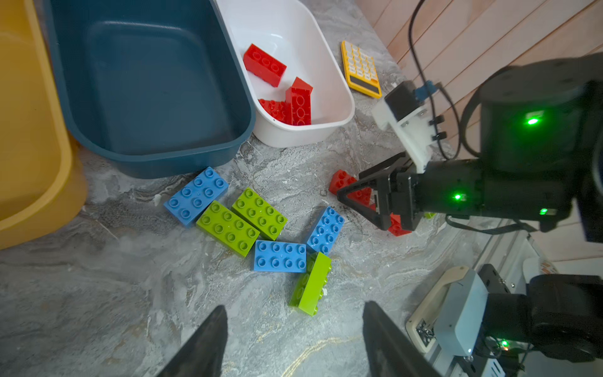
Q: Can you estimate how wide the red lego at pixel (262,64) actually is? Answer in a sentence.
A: For the red lego at pixel (262,64), the width is 39 mm.
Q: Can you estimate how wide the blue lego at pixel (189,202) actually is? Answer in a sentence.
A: For the blue lego at pixel (189,202), the width is 31 mm.
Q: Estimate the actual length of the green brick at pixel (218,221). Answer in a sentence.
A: Physically, the green brick at pixel (218,221) is about 63 mm in length.
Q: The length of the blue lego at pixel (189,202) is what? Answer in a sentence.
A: The overall length of the blue lego at pixel (189,202) works out to 62 mm.
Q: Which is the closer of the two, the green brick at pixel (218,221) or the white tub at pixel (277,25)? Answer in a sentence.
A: Of the green brick at pixel (218,221) and the white tub at pixel (277,25), the shallower in depth is the green brick.
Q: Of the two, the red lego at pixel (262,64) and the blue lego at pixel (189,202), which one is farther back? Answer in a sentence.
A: Of the two, the red lego at pixel (262,64) and the blue lego at pixel (189,202), the farther is the red lego.
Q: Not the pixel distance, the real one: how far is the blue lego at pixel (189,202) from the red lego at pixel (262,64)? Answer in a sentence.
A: The straight-line distance between the blue lego at pixel (189,202) and the red lego at pixel (262,64) is 235 mm.
